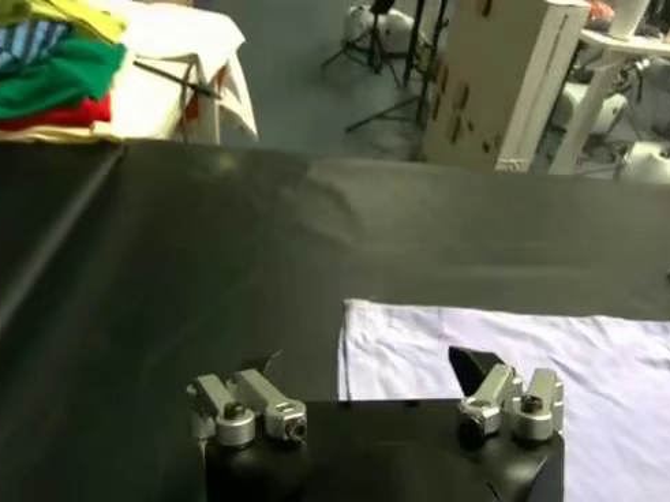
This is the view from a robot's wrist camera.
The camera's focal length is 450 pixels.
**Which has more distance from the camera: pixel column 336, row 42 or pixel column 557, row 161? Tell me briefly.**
That's pixel column 336, row 42.

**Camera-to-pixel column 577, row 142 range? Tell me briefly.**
I'd say 59.8 inches.

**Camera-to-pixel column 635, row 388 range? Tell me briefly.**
It's about 12.8 inches away.

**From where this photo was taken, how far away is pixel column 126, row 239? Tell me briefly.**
Pixel column 126, row 239 sits about 15.3 inches away.

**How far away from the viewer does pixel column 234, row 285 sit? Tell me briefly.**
Depth: 14.3 inches.

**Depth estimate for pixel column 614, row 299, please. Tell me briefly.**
That's 15.8 inches.

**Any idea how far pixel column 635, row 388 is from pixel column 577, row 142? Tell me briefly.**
approx 56.2 inches

